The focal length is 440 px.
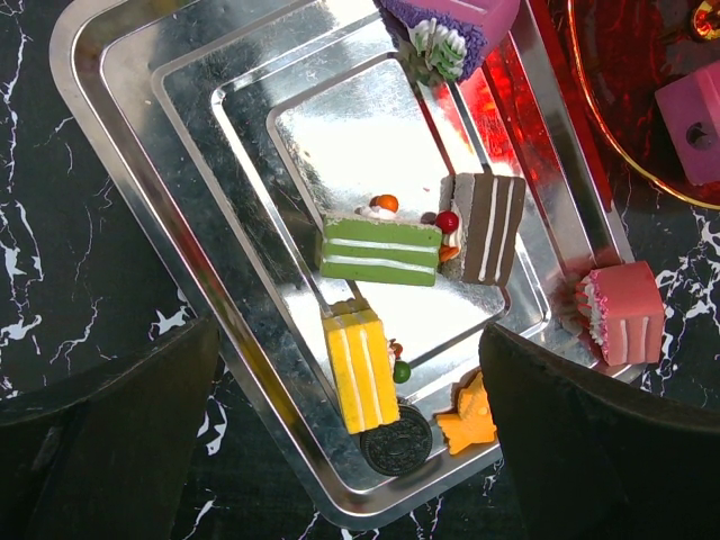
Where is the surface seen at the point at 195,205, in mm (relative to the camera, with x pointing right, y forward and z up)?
(-88, 247, 38)

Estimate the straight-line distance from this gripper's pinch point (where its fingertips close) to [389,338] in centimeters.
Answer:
13.4

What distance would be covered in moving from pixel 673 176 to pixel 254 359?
0.970 feet

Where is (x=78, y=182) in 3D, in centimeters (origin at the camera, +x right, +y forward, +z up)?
(-14.8, 23.6, 4.9)

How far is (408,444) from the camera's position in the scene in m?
0.279

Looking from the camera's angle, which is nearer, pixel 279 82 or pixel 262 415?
pixel 279 82

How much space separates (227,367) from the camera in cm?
26.6

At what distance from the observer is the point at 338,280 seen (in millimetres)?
267

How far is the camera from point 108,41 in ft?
0.737

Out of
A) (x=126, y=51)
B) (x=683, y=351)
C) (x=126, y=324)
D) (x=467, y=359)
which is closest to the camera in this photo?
(x=126, y=51)

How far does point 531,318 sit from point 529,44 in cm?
17.0

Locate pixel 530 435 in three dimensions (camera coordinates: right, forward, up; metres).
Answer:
(0.043, 0.105, -0.039)

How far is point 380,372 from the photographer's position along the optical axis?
0.251 meters

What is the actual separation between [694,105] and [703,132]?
0.017 metres

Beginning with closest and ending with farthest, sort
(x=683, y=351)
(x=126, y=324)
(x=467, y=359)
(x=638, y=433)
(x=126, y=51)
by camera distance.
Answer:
(x=638, y=433) → (x=126, y=51) → (x=126, y=324) → (x=467, y=359) → (x=683, y=351)

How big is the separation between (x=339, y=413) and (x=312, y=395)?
0.072 ft

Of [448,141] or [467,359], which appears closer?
[448,141]

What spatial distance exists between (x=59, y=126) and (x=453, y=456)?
306mm

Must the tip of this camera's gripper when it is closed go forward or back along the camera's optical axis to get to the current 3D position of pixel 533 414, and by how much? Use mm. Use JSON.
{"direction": "back", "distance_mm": 46}

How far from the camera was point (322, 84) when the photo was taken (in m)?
0.247

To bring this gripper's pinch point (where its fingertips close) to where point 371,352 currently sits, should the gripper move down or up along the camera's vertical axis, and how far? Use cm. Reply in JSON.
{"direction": "down", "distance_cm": 2.6}

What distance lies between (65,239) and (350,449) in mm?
211

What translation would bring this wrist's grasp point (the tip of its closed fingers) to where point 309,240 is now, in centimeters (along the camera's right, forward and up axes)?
(-2.3, 11.1, 3.8)

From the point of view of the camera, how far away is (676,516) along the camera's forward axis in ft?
0.201

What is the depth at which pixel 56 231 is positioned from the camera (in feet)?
0.781

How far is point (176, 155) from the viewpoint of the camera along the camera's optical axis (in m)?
0.241
